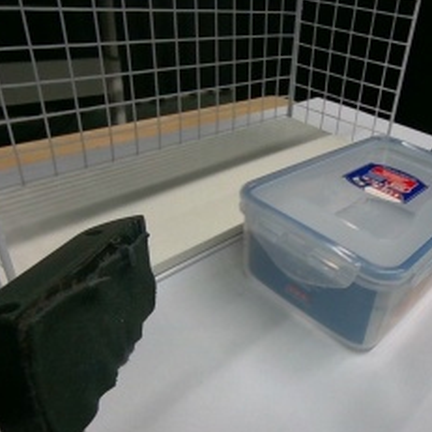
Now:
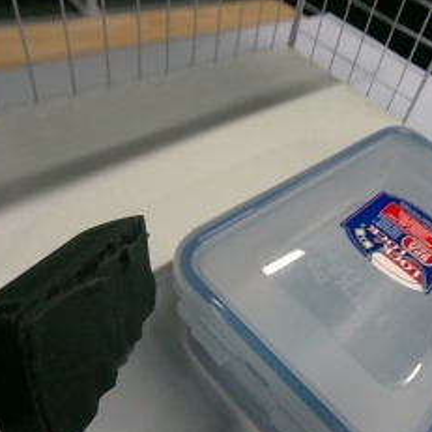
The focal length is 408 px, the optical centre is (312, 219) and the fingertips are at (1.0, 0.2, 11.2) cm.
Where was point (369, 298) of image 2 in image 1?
[366, 205]
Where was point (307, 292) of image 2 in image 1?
[325, 203]
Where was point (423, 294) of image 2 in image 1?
[402, 204]
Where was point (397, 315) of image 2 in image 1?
[385, 212]
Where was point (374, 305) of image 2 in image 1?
[370, 208]
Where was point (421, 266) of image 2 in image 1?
[399, 192]
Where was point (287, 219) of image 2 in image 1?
[306, 175]
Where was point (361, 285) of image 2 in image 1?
[359, 200]
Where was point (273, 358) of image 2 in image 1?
[307, 227]
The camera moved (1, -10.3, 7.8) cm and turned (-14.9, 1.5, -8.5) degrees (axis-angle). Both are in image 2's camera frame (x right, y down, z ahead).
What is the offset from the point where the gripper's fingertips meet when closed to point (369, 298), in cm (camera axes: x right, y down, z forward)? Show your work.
Same point in image 1: (366, 205)
Lens distortion: small
Corrected for the turn = (366, 205) rotated by (14.9, -1.5, 8.5) degrees = (367, 104)
Shift in y = 104 - 298 = -194 px
Pixels from centre = 104 - 219 = -115 px
Depth = (focal length × move down - pixels from centre × move ahead) / shift = (408 × (-10.3) - (-115) × 7.8) / (-194) = (-4202.4 - (-897)) / (-194) = -3305.4 / (-194) = 17.0 cm
Right of the camera = (x - centre x) × depth / focal length = (369 - 312) × 17.0 / 408 = 2.4 cm
Down from the camera = (y - centre y) × depth / focal length = (298 - 219) × 17.0 / 408 = 3.3 cm
Offset = (right, down, depth) - fingertips = (2.4, 3.3, 17.0) - (1.0, 0.2, 11.2) = (1.4, 3.1, 5.8) cm
Would closing now pinch that exact spot? no
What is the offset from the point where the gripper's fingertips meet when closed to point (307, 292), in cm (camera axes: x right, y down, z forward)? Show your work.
Same point in image 1: (325, 203)
Lens distortion: small
Corrected for the turn = (325, 203) rotated by (14.9, -1.5, 8.5) degrees = (325, 95)
Shift in y = 95 - 292 = -197 px
Pixels from centre = 95 - 219 = -124 px
Depth = (focal length × move down - pixels from centre × move ahead) / shift = (408 × (-10.3) - (-124) × 7.8) / (-197) = (-4202.4 - (-967.2)) / (-197) = -3235.2 / (-197) = 16.4 cm
Right of the camera = (x - centre x) × depth / focal length = (307 - 312) × 16.4 / 408 = -0.2 cm
Down from the camera = (y - centre y) × depth / focal length = (292 - 219) × 16.4 / 408 = 2.9 cm
Offset = (right, down, depth) - fingertips = (-0.2, 2.9, 16.4) - (1.0, 0.2, 11.2) = (-1.2, 2.7, 5.2) cm
Would closing now pinch that exact spot? no
